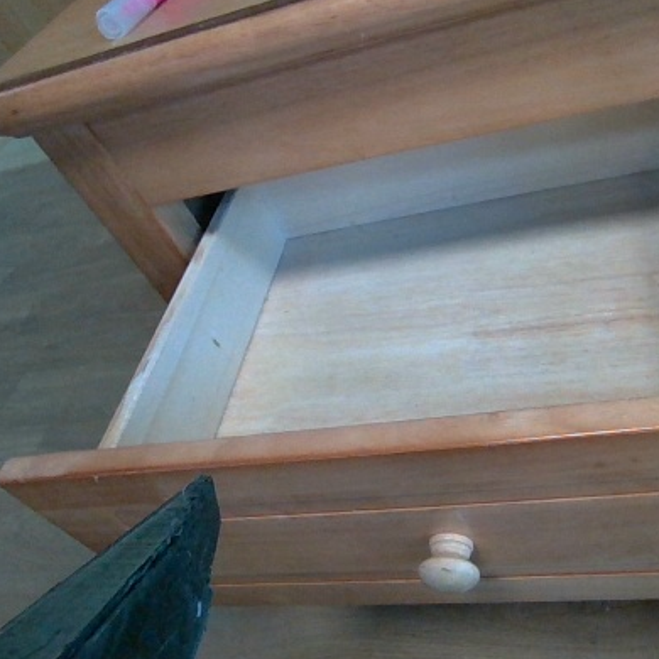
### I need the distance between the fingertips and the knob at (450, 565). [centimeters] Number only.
18.1

